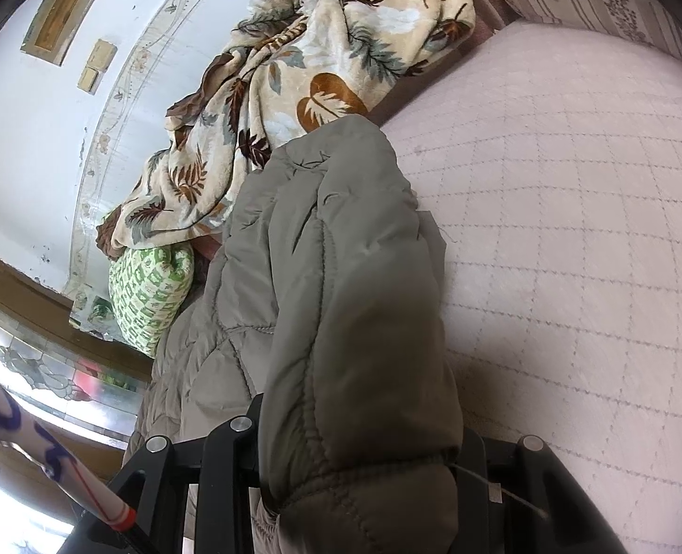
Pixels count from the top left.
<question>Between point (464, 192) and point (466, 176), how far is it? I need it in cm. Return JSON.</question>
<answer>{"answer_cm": 2.0}</answer>
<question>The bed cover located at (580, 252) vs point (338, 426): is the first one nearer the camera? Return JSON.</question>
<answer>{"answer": false}</answer>
